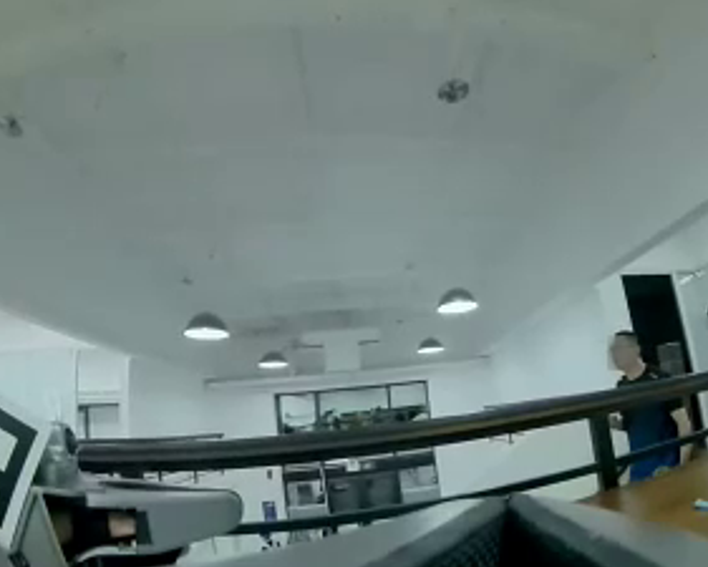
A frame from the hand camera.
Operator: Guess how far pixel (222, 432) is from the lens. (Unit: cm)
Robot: about 730 cm
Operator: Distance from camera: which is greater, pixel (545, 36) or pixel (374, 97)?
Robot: pixel (374, 97)
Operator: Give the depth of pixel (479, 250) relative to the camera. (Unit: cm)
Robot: about 525 cm
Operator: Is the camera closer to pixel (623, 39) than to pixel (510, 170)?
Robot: yes
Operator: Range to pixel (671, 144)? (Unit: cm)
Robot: about 200 cm
